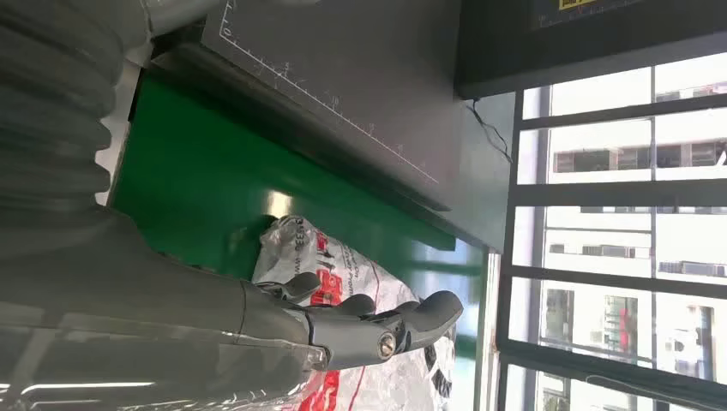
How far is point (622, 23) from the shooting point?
36.2 centimetres

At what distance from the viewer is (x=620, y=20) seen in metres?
0.364
